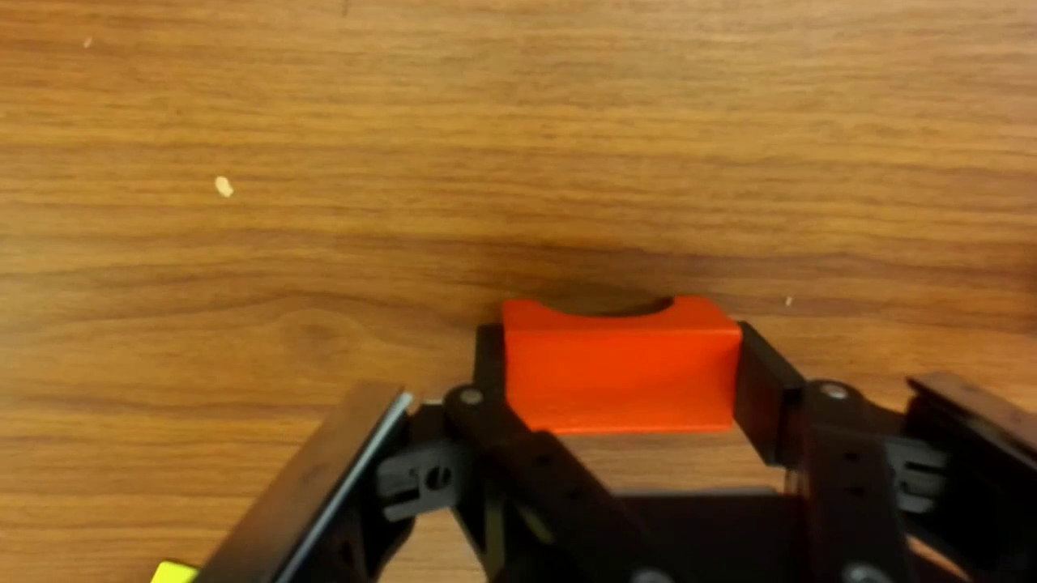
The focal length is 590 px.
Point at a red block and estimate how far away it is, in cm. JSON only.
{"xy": [622, 377], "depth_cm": 15.2}
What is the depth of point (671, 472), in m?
0.20
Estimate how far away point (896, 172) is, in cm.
17.2
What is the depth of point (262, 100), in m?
0.16
